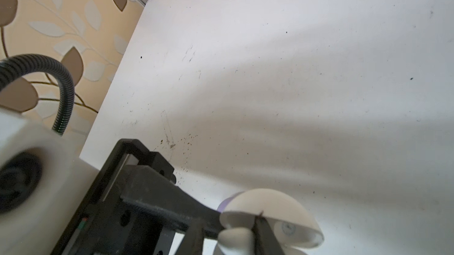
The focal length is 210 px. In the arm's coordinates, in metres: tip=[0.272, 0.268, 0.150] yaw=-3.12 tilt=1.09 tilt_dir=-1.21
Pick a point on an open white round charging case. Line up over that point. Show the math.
Open white round charging case: pixel (273, 210)
Where the gripper would land: (228, 230)
Gap right in the picture ≈ 0.021 m
Gap up in the picture ≈ 0.008 m
Picture right, in the arm's axes = (cos(yaw), sin(yaw)) = (cos(-3.12), sin(-3.12)) = (-1.000, -0.022)
Picture up, in the arm's axes = (-sin(yaw), cos(yaw)) = (0.022, -1.000)
Move = gap right × picture right + gap up × picture up = 0.021 × (-1.000, -0.022) + 0.008 × (0.022, -1.000) = (-0.021, -0.008) m
New position = tip + move = (0.272, 0.268) + (-0.021, -0.008) = (0.251, 0.260) m
Distance to move = √((-0.021)² + (-0.008)²) = 0.022 m
Already lined up (within 0.02 m)? 0.022 ≥ 0.02, so no
